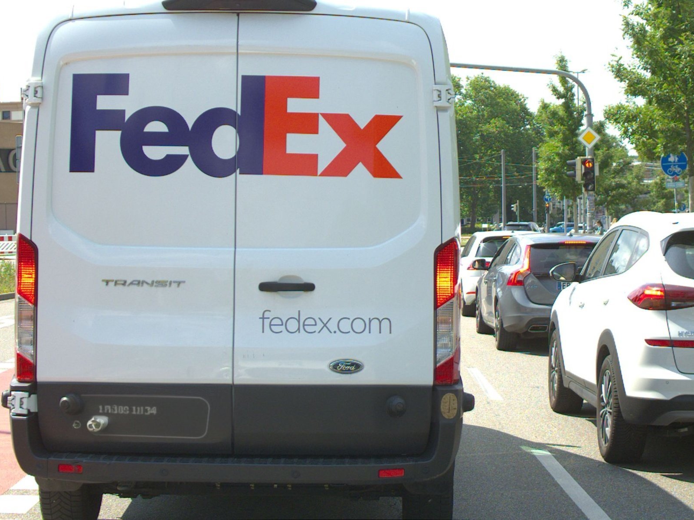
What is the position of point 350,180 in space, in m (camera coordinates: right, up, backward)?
(0.01, 0.34, -6.30)

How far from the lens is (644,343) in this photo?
917 cm

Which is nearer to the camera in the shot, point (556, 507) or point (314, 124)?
point (314, 124)

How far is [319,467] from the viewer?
611 centimetres

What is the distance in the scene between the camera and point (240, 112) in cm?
626

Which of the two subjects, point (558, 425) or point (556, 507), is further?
point (558, 425)

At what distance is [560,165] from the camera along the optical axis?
146 feet

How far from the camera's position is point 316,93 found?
632cm

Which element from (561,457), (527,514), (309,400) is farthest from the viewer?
(561,457)

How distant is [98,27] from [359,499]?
2556 millimetres

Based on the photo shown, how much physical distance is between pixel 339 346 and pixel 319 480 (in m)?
0.56

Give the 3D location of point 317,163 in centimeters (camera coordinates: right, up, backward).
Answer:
(-12, 41, -628)

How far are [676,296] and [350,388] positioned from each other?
343 centimetres

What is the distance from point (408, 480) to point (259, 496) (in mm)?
1325

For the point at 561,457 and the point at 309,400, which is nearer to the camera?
the point at 309,400

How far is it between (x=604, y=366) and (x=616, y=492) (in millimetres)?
1858

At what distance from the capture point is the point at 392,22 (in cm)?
636

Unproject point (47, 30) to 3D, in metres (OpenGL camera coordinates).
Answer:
(-1.29, 0.98, -6.39)

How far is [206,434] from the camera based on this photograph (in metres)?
6.29

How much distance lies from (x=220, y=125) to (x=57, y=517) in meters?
2.05

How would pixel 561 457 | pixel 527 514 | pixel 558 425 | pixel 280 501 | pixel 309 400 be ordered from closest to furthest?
pixel 309 400
pixel 280 501
pixel 527 514
pixel 561 457
pixel 558 425

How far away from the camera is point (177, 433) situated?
6251mm

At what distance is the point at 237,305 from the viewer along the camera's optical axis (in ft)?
20.4
